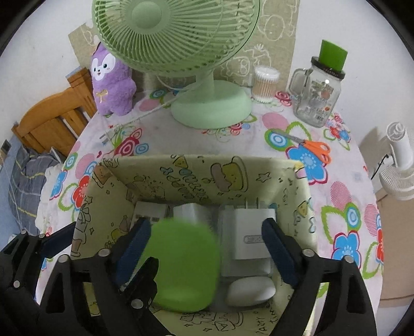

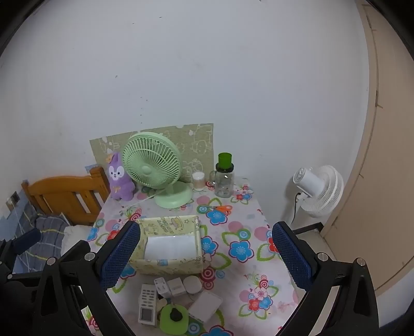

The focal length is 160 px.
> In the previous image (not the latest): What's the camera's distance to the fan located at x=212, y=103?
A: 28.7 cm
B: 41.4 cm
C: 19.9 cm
A
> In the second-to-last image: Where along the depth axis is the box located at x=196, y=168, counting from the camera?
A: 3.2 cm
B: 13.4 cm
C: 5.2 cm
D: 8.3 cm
B
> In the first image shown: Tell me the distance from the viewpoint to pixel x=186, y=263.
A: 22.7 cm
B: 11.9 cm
B
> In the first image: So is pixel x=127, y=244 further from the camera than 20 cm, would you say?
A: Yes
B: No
B
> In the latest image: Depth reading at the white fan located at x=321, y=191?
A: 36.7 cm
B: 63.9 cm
B
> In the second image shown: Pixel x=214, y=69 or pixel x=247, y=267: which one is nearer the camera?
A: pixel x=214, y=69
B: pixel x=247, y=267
B
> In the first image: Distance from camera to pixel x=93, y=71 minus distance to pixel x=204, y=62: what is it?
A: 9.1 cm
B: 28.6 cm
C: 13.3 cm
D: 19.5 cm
A
